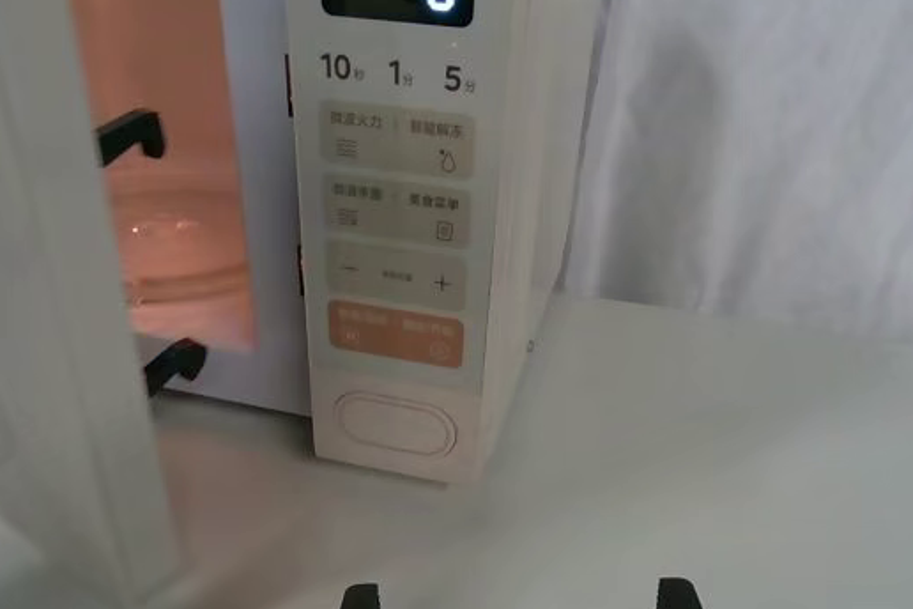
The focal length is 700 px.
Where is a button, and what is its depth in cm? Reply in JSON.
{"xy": [393, 423], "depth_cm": 31.5}
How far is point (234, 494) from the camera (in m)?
0.328
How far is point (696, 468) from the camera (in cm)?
37.3
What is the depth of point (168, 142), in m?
0.603
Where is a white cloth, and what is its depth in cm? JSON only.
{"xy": [818, 146], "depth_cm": 53.4}
